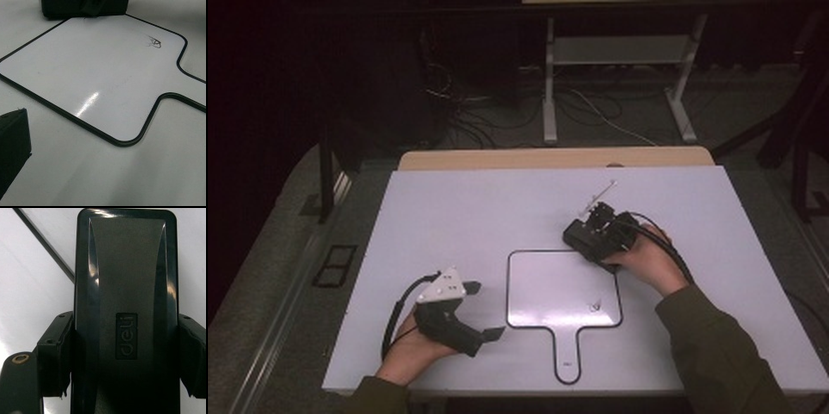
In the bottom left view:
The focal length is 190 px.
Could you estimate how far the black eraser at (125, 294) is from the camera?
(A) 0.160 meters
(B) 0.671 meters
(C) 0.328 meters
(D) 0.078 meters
(D)
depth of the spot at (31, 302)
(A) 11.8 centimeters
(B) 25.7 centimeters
(A)
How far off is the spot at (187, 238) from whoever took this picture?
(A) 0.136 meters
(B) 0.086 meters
(A)
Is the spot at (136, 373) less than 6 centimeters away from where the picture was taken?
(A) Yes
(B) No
(B)
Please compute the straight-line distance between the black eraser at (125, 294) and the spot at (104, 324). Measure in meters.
0.015 meters
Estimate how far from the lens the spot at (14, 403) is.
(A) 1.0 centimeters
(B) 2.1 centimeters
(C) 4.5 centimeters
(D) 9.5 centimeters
(C)
